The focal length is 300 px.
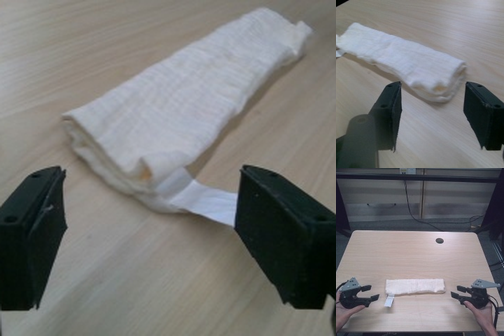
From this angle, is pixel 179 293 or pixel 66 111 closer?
pixel 179 293

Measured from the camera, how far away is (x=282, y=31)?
33.6cm

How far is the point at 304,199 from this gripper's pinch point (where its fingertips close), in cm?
5.1

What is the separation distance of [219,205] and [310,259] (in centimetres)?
11.4

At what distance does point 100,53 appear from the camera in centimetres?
26.5

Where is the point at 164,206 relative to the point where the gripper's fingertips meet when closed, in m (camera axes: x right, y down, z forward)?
(0.005, 0.015, 0.068)

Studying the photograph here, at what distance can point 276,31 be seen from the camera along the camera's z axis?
333 mm

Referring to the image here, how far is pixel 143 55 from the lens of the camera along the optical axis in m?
0.279

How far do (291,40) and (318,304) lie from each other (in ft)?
1.032

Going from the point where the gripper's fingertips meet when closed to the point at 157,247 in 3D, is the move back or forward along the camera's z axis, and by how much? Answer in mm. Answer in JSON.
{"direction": "forward", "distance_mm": 54}

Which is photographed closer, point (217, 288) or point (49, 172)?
point (49, 172)

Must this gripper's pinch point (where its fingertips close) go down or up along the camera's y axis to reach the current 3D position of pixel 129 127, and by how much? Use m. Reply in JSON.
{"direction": "up", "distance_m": 0.035}

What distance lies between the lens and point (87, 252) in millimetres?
155

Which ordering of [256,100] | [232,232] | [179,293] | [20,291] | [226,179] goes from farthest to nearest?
[256,100] > [226,179] > [232,232] > [179,293] > [20,291]

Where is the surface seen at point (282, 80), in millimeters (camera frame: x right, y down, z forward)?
(106, -83, 304)

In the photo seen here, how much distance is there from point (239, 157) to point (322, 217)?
0.496 feet

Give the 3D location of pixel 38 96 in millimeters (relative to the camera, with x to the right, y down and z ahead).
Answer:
(-97, -54, 215)

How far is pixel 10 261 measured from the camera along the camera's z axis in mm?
63

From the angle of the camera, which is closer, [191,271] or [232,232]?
[191,271]

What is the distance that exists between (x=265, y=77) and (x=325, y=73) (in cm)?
8.6

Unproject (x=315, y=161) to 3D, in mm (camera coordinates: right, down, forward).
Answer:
(108, -5, 243)

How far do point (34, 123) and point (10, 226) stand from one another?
0.503 ft

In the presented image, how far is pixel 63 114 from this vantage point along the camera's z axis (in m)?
0.199

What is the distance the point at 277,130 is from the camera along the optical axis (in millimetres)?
255

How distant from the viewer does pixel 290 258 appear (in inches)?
3.14

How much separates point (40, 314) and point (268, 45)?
0.303 meters

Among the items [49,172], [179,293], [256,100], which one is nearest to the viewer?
[49,172]
